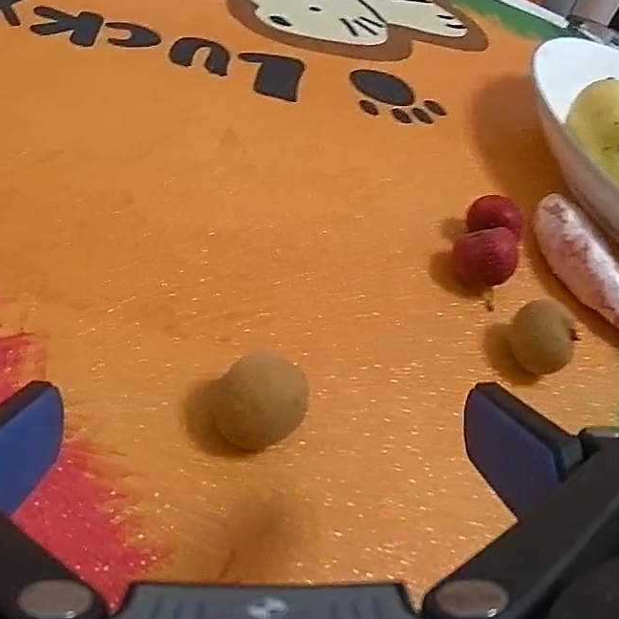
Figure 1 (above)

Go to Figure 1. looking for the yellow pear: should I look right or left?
right

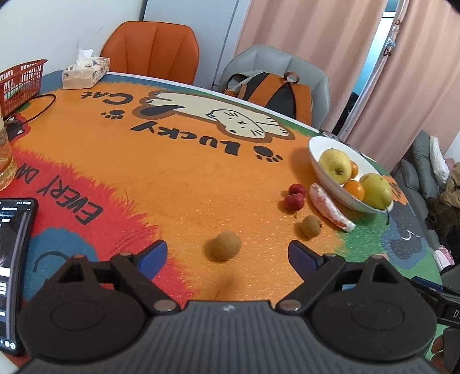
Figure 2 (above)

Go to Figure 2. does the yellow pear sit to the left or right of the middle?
right

